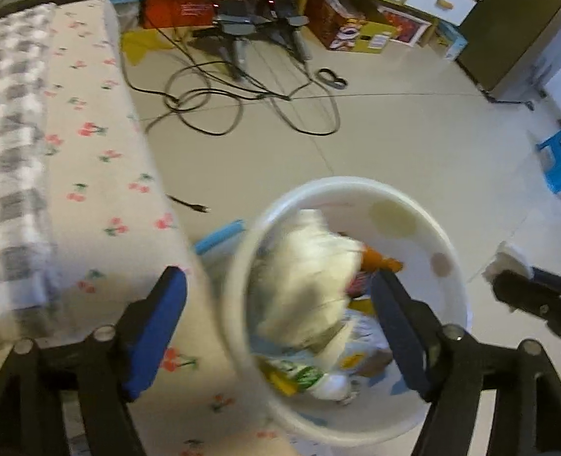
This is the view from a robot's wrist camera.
[request] Distance of the round white plastic basin near (389, 196) from the lens?
(A) 0.123 meters
(B) 0.222 meters
[reply] B
[request] Distance of the surface at (474, 260) from the lens?
(A) 0.168 meters
(B) 0.336 meters
(C) 1.344 meters
(D) 0.672 meters
[reply] D
[request] Distance of the surface at (128, 56) from the lens?
(A) 0.334 meters
(B) 0.582 meters
[reply] B
[request] Distance of the surface at (397, 149) from the lens?
(A) 1.400 meters
(B) 0.386 meters
(C) 0.735 meters
(D) 0.203 meters
[reply] C
[request] Distance of the surface at (61, 268) from the lens?
(A) 0.252 meters
(B) 0.127 meters
(C) 0.501 meters
[reply] B
[request] Distance of the surface at (83, 323) from the lens?
(A) 0.122 meters
(B) 0.208 meters
[reply] A
